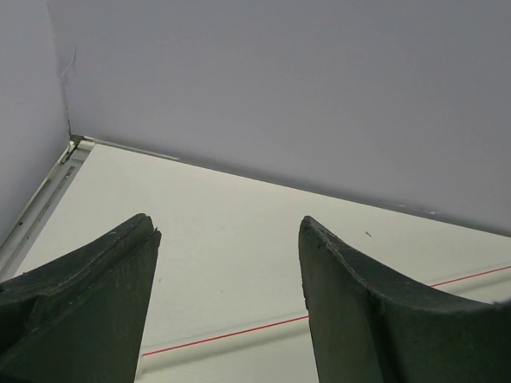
Q: How far does the white pipe at (172, 353) sit to either side of the jaws in millimetres?
A: left: 75
Q: how much further does the gripper need to advance to be level with the white pipe at (172, 353)
(in millimetres)
A: 41
